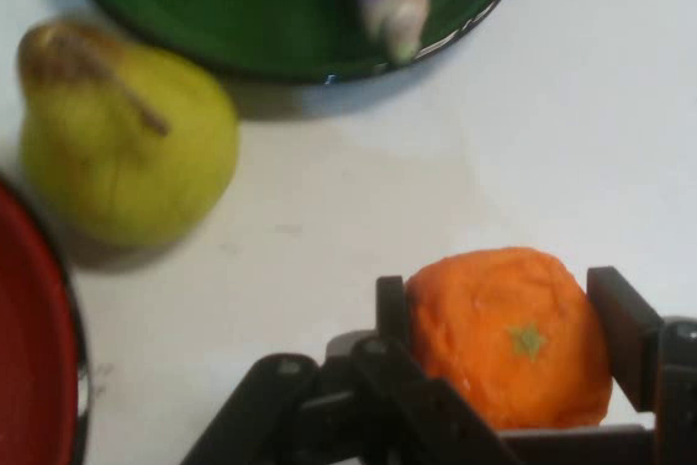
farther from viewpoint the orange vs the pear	pear
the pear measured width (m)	0.075
